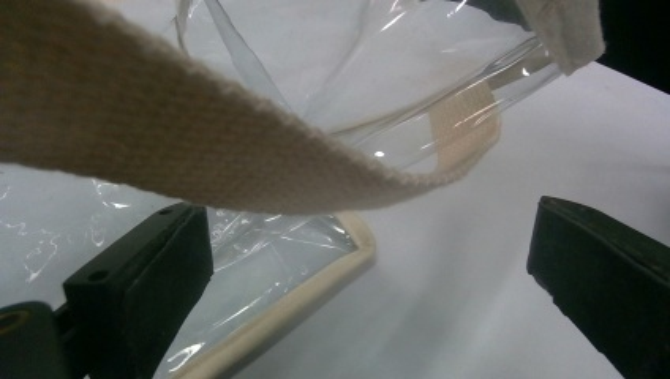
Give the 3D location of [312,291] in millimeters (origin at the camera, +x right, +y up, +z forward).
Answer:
(-11, -47, 157)

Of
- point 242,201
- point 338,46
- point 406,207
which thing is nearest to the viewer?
point 242,201

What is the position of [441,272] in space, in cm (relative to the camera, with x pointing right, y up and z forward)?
(5.9, -4.6, 19.1)

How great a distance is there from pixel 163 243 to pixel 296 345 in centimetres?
9.9

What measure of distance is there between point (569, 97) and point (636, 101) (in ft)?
0.348

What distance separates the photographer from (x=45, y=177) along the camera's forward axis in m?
0.182

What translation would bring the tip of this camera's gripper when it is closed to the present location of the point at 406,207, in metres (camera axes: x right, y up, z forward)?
(0.036, -0.004, 0.107)

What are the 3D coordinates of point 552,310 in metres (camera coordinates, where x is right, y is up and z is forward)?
(0.119, -0.066, 0.188)

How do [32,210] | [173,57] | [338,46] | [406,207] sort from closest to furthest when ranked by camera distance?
[173,57], [32,210], [406,207], [338,46]

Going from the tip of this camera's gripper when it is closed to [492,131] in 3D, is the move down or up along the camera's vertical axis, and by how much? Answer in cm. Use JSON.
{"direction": "up", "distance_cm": 2.6}

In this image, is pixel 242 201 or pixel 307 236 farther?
pixel 307 236

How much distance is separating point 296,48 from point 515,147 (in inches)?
8.98

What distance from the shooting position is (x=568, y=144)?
12.55 inches

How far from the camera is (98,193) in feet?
0.597

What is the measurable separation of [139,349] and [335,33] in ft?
1.258

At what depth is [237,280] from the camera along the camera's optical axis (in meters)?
0.161

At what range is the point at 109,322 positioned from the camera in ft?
0.186

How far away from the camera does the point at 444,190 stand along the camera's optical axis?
23.8 cm

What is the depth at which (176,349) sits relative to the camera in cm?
13.5

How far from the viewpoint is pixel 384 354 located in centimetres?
15.3

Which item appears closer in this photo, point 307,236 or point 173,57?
point 173,57

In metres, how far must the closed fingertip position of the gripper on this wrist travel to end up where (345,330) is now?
0.072

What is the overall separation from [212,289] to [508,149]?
0.258 metres

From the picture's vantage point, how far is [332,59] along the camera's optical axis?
0.344 meters

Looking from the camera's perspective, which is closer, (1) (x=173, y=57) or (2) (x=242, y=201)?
(1) (x=173, y=57)

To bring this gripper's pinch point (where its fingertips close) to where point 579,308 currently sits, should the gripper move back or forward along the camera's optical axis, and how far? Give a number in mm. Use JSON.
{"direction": "back", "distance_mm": 41}

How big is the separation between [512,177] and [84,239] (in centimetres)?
27.9
